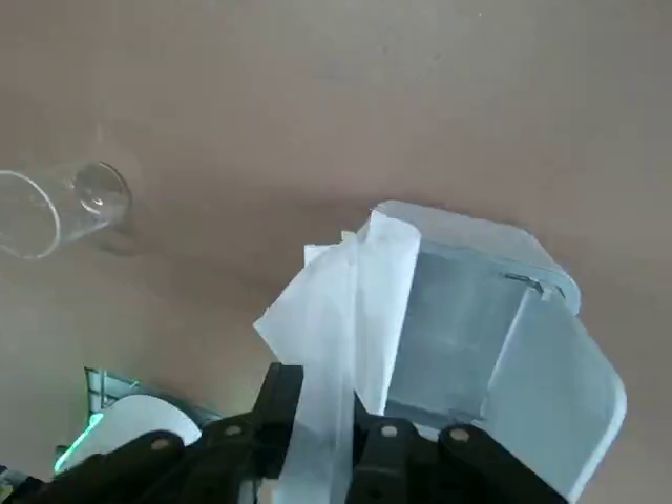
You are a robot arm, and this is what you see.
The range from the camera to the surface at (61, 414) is 0.572 m.
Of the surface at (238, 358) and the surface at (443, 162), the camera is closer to the surface at (443, 162).
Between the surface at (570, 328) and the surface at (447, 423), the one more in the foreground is the surface at (570, 328).
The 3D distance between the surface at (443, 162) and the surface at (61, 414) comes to 0.615 m.
